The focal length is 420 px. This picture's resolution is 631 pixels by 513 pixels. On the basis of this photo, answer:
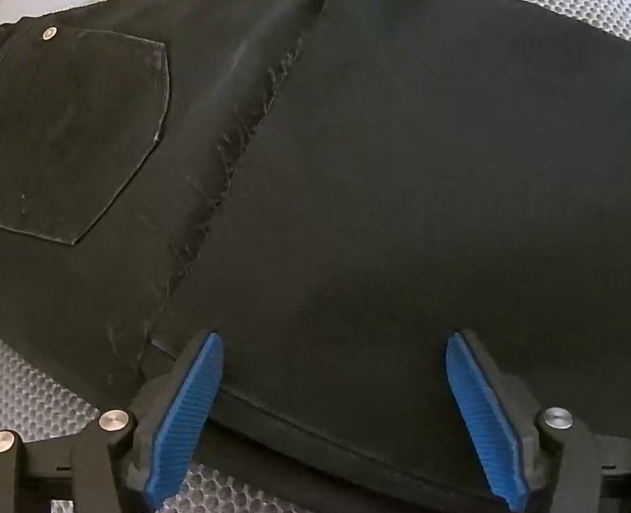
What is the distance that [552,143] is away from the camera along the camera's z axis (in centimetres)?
12.5

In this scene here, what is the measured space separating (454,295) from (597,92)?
101 millimetres

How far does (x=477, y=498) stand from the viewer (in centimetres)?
10.0

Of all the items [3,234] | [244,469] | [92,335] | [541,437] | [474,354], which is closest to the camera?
[541,437]

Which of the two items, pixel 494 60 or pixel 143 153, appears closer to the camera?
pixel 494 60

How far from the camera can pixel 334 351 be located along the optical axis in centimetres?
12.4

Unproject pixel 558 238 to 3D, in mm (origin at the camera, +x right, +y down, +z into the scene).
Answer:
(77, -5, 116)

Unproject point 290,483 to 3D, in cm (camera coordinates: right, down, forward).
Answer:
(-0.8, 7.2, 11.7)

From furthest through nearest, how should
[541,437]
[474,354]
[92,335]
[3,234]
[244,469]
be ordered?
[3,234] → [92,335] → [244,469] → [474,354] → [541,437]

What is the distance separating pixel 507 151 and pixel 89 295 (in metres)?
0.168

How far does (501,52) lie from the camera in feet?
0.451

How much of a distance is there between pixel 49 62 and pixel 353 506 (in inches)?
10.20

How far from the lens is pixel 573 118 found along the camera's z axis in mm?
125

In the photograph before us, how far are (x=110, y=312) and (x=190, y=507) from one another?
0.260 ft

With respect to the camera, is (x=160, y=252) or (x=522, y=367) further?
(x=160, y=252)

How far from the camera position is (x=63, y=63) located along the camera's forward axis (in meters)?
0.184

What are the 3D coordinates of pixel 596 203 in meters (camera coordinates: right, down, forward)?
(0.094, -0.016, 0.116)

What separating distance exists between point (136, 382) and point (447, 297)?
0.111 meters

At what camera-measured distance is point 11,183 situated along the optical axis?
0.176m

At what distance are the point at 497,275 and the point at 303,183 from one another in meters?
0.072

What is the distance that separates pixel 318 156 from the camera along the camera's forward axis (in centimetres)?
14.4

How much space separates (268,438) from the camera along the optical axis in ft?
0.396
